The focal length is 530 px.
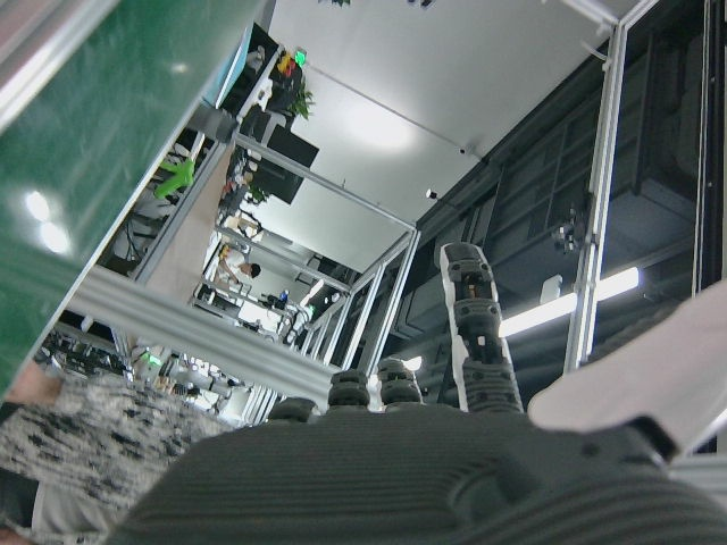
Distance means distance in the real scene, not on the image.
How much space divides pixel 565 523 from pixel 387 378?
0.458ft

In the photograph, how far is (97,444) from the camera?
1.204m

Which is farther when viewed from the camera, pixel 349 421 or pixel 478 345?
pixel 478 345

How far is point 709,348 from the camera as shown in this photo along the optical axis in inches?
4.02

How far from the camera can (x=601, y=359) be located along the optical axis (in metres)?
0.106

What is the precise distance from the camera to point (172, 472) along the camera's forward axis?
108 mm

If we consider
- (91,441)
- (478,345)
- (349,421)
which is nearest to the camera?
(349,421)

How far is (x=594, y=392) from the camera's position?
0.101 metres

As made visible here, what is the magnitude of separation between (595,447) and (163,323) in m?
0.617

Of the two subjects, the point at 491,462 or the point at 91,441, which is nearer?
the point at 491,462

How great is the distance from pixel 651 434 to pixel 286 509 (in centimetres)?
6.9

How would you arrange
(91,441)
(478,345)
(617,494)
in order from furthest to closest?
(91,441) > (478,345) > (617,494)

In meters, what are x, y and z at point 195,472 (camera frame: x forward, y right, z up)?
(0.106, -0.034, -0.040)

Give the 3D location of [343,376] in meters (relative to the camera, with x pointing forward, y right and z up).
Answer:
(0.213, -0.009, -0.040)

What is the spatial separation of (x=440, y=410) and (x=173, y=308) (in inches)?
23.08

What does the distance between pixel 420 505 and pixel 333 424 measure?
2.6 cm

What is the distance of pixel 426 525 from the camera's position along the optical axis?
0.321 ft

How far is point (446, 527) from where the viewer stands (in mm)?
97

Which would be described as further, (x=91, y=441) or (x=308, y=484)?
(x=91, y=441)

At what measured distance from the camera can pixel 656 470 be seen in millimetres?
97

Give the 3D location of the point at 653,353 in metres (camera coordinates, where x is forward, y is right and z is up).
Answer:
(0.099, 0.055, -0.015)

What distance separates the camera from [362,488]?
0.332 ft
